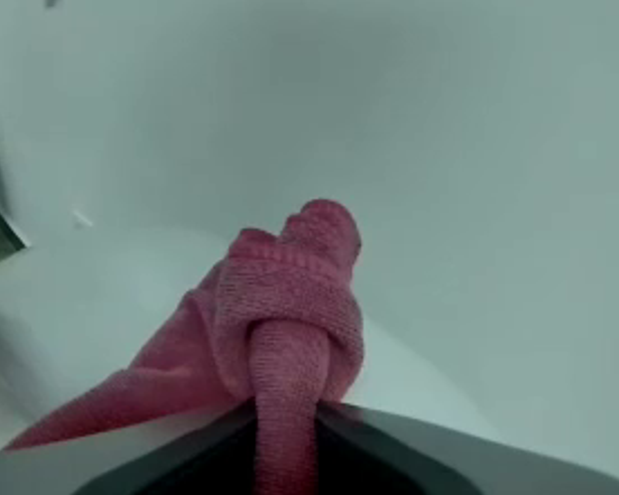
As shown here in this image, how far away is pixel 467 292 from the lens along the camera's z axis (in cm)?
29.9

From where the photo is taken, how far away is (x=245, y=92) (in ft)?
1.11

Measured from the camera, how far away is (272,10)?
0.29 meters

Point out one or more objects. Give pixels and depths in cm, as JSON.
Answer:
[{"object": "cloth", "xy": [285, 328], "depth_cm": 10.4}]

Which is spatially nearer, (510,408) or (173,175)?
(510,408)

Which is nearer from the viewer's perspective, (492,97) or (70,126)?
(492,97)

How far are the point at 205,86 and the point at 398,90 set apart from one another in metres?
0.23

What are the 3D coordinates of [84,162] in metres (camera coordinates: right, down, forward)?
(-0.427, -0.161, 0.553)

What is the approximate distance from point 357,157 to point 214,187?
0.630ft

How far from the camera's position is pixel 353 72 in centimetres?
27.9

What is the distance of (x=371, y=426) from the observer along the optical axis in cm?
8.8

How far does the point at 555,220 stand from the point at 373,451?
0.846 feet

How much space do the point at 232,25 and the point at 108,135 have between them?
0.31 metres

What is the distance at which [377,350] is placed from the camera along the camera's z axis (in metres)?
0.35

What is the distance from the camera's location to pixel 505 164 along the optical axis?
24.8cm

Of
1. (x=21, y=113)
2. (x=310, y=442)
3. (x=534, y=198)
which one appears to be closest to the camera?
(x=310, y=442)

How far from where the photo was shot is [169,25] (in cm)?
35.3

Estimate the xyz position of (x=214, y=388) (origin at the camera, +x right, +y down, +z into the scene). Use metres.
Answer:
(-0.032, 0.049, 0.109)
